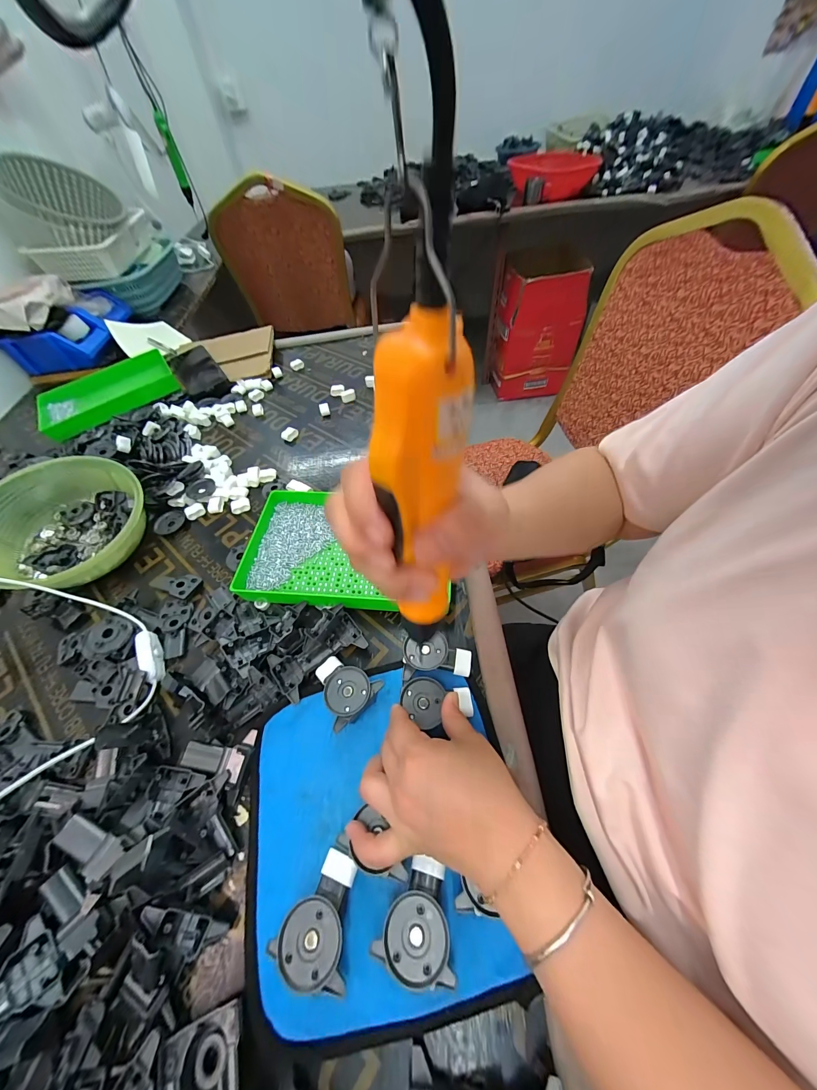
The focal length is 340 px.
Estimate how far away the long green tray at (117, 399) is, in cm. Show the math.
Opposite edges: (37, 423), (171, 369)
Actual span ≈ 29.2 cm
Span in pixels = √((171 - 37)² + (423 - 369)²) = 144 px
Depth = focal length × actual span / span in pixels = 340 × 29.2 / 144 = 68.9 cm
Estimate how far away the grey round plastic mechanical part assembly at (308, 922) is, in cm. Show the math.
Opposite edges: (331, 846), (315, 993)
Actual span ≈ 10.5 cm
Span in pixels = √((331 - 315)² + (993 - 846)²) = 148 px
Depth = focal length × actual span / span in pixels = 340 × 10.5 / 148 = 24.1 cm
